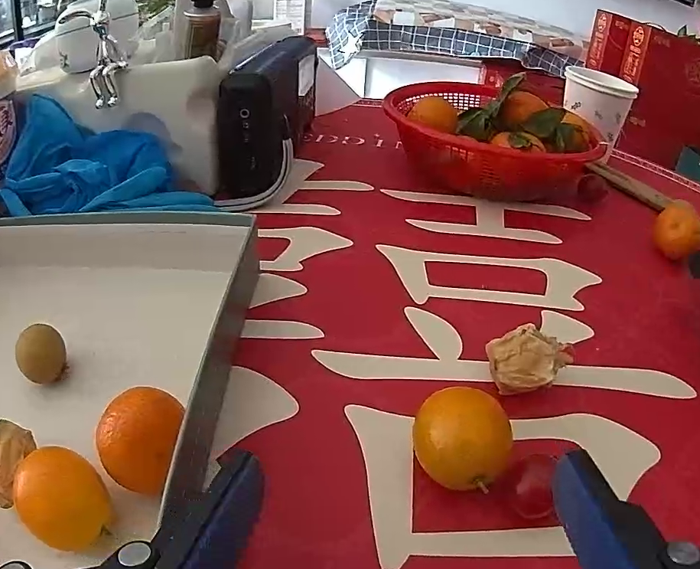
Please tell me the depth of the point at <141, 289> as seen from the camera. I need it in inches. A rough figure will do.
9
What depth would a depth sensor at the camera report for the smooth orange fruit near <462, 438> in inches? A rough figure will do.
5
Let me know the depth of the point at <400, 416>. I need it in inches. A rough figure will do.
7
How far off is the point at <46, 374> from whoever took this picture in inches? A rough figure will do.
7
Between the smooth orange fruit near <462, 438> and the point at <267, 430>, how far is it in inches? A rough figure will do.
3
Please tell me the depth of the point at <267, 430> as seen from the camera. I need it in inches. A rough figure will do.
7
